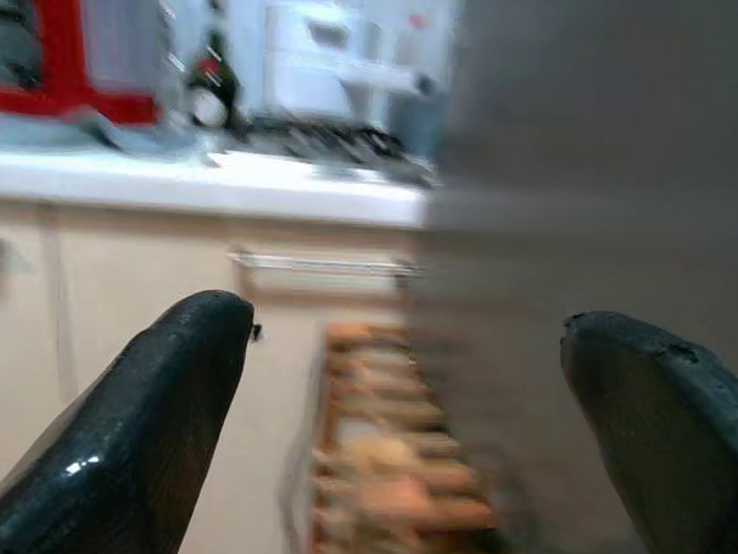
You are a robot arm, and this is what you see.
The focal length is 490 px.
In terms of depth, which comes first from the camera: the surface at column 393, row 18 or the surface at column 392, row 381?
the surface at column 392, row 381
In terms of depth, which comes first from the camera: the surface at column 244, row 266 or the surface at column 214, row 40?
the surface at column 244, row 266
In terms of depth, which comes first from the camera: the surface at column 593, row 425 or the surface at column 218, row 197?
the surface at column 593, row 425
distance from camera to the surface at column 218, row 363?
8.5 cm
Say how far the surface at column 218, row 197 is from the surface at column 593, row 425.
46.6 cm
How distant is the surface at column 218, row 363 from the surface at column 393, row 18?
97.9 cm
